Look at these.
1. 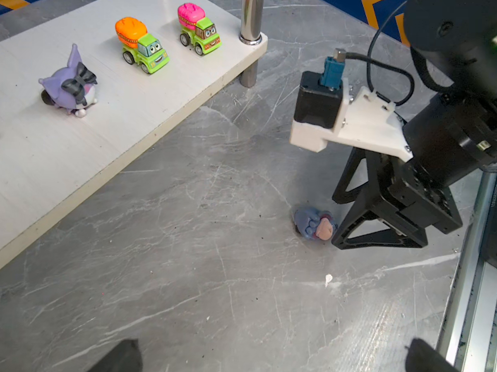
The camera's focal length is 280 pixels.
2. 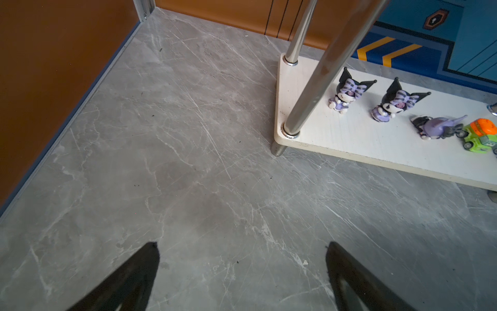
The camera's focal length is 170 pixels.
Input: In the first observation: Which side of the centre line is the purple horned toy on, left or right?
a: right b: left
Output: b
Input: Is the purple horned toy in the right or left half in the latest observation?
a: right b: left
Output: a
